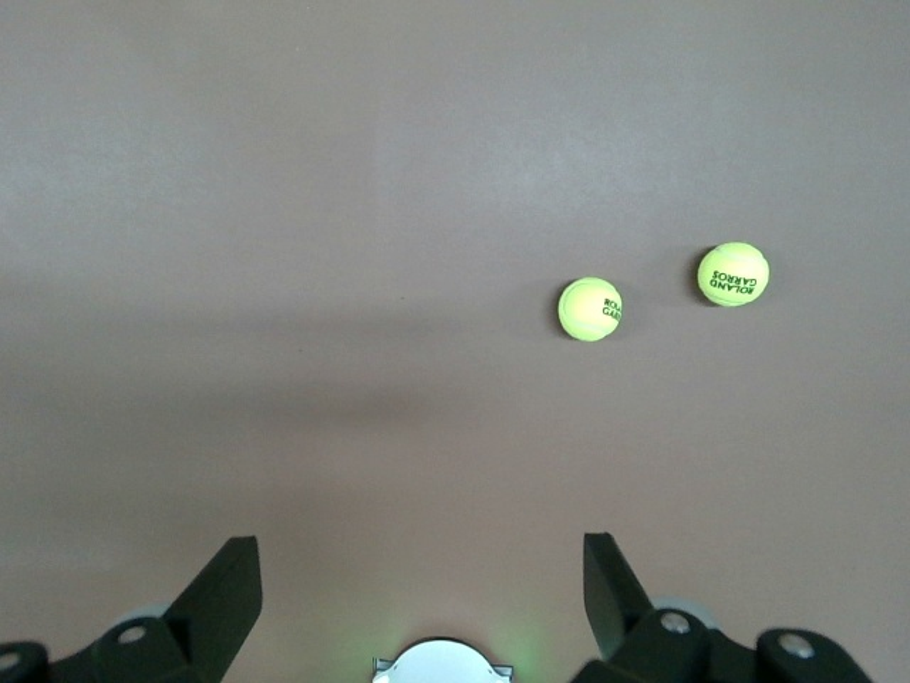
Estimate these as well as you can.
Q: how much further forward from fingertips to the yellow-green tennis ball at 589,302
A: 41.8 cm.
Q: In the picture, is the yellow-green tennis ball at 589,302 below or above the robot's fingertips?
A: Above.
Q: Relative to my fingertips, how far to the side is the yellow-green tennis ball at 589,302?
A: Right 15.1 cm.
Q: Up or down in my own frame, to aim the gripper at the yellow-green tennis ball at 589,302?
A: Up.
